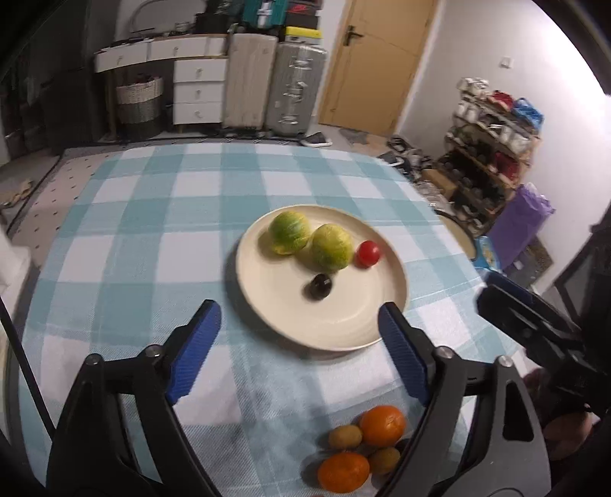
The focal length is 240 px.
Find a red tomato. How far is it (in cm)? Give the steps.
Position in the image: (367, 252)
Opposite edges: (362, 242), (374, 264)
Size in pixels = sqrt((374 - 362)**2 + (264 - 242)**2) = 25 px
Real size ~ 3.9 cm
Distance from the camera = focal length * real size / size in pixels = 240 * 3.9 / 25 = 37.4 cm
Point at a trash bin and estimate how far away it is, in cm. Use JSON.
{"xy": [138, 101], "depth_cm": 131.8}
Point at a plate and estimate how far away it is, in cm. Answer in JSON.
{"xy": [342, 321], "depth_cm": 29.4}
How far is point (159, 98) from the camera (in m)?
1.451
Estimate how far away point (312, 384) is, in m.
0.232
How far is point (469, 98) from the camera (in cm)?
146.6
